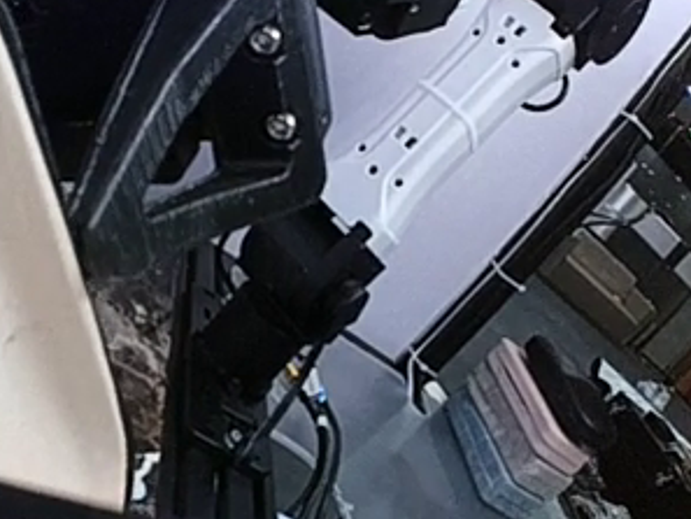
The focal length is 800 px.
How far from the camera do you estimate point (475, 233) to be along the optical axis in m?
0.801

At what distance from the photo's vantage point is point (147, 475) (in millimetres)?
423

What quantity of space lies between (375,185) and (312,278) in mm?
71

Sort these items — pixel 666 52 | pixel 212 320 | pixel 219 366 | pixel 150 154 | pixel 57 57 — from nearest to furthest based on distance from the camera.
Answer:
1. pixel 150 154
2. pixel 57 57
3. pixel 219 366
4. pixel 212 320
5. pixel 666 52

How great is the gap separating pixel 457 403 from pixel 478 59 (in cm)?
43.8

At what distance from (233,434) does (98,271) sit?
383 mm

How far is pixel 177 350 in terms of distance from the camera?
0.550m

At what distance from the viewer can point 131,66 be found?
0.143 m

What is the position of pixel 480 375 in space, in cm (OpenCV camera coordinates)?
(14.5, 12.1, 83.7)

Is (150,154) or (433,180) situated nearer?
(150,154)

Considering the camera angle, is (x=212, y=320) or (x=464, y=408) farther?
(x=464, y=408)

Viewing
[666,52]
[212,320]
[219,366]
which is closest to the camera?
[219,366]

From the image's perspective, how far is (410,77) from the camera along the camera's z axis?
682mm

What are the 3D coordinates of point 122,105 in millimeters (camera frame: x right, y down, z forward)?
(-40, -28, 139)

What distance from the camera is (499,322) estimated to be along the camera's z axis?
0.886 m

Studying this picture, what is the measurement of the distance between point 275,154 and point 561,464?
620 millimetres

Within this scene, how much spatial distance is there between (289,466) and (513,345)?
0.359 meters

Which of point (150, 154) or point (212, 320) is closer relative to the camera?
point (150, 154)

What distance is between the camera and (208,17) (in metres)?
0.149

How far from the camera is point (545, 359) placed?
2.586 ft

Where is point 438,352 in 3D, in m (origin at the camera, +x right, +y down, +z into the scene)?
(0.099, 0.097, 0.841)

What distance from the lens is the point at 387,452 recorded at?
0.672 m

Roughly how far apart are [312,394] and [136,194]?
48.8cm
